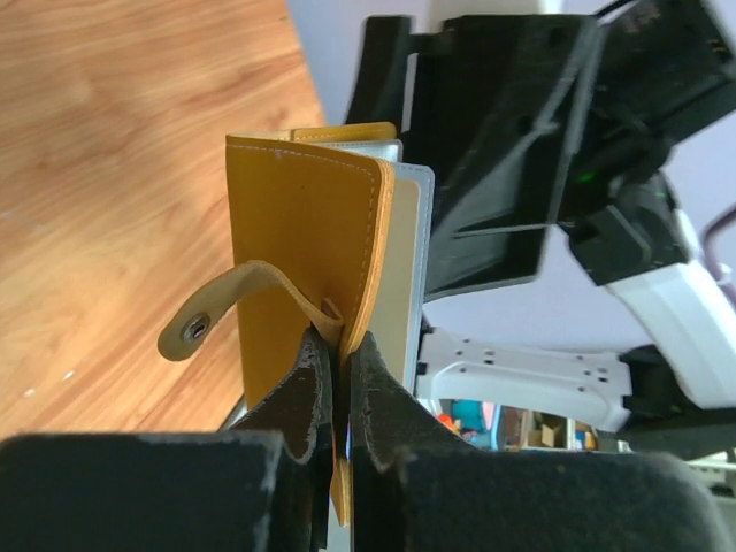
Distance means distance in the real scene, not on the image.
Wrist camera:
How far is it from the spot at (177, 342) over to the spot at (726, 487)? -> Approx. 4745 mm.
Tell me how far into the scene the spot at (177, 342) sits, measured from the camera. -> Approx. 165 mm.
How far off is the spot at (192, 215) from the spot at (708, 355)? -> Approx. 434 mm.
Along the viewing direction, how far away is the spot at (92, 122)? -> Approx. 354 mm.
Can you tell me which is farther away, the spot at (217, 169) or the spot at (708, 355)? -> The spot at (217, 169).
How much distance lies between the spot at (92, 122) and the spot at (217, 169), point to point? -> Approx. 134 mm.
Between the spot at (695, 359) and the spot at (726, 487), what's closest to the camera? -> The spot at (695, 359).
